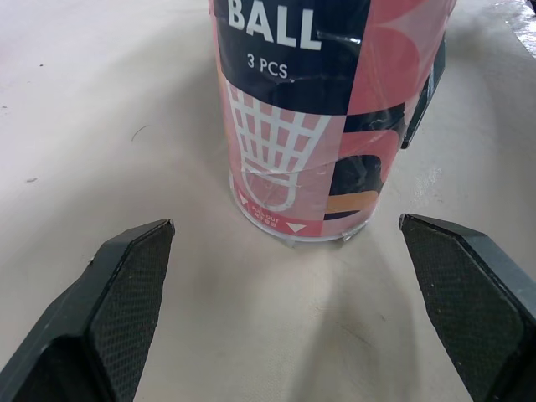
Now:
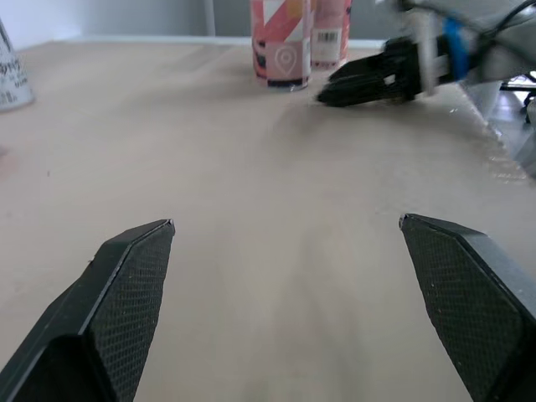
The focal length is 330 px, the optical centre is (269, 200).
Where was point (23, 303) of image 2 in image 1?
[31, 208]
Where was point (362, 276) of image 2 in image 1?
[417, 181]
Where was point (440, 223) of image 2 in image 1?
on the gripper
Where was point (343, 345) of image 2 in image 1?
[403, 253]
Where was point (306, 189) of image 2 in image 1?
hidden
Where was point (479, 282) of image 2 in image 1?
on the gripper
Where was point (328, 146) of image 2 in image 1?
hidden
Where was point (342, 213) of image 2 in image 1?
hidden
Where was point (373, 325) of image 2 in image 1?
hidden
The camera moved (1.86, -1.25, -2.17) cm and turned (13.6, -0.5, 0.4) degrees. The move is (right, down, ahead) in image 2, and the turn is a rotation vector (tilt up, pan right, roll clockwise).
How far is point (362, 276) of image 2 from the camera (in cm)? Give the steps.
In image 1: (417, 181)
Lens distortion: small
Without the rotation = (417, 181) rotated by (-13.6, 0.5, -0.4) degrees = (423, 259)
Parallax in x = 423 - 362 = 61 px
Pixels from centre = 423 - 269 = 154 px
Depth = (focal length · move right - pixels from centre · move ahead) / parallax = (330 · 1.86 - 154 · (-2.17)) / 61 = (613.8 - (-334.18)) / 61 = 947.98 / 61 = 15.5 cm
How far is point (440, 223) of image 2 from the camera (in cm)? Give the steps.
In image 1: it moves with the camera, so can't triangulate
Depth ≈ 8.7 cm
